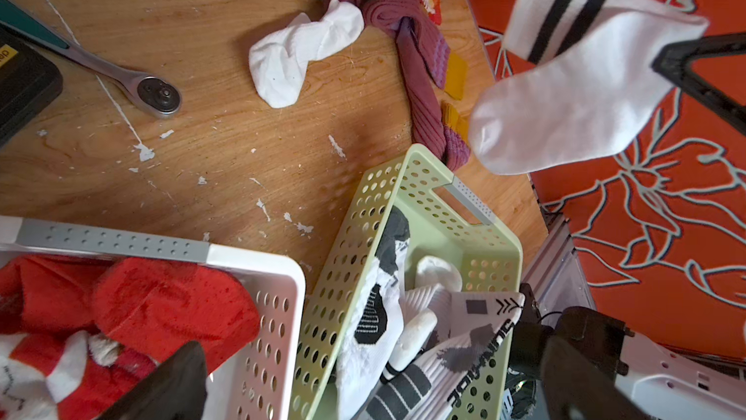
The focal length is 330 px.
side-to-side offset of the plain white sock at (308,40) from fingertips

Left by 6.2 centimeters

How far does the hand have to reach forward to get level with the plain white sock at (308,40)?

28.4 centimeters

In the tool frame, what's the up-or-down component of the offset to the plain white sock at (308,40) from the tool axis?

Up by 4.5 centimeters

